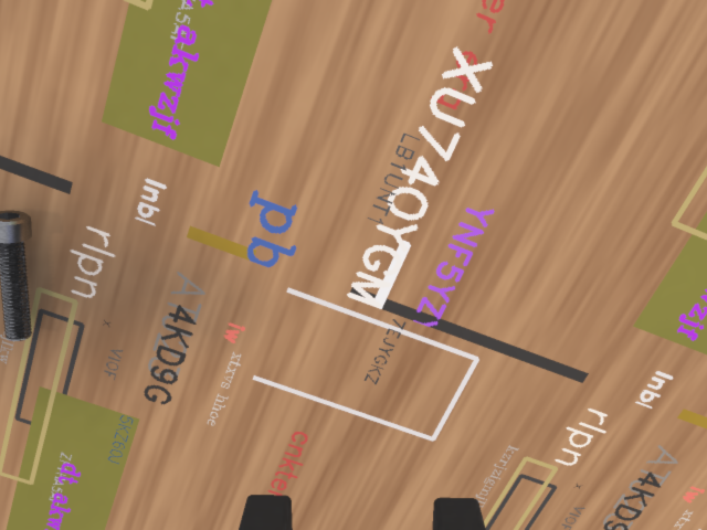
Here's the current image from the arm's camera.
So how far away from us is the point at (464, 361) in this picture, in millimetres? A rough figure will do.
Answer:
about 210 mm
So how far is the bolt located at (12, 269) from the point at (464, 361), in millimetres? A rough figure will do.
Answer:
about 150 mm
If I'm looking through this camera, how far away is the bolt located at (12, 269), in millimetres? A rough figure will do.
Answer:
about 190 mm
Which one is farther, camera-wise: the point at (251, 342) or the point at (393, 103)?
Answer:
the point at (251, 342)
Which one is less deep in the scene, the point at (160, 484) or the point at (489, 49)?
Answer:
the point at (489, 49)
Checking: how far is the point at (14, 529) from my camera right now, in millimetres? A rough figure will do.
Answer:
about 243 mm
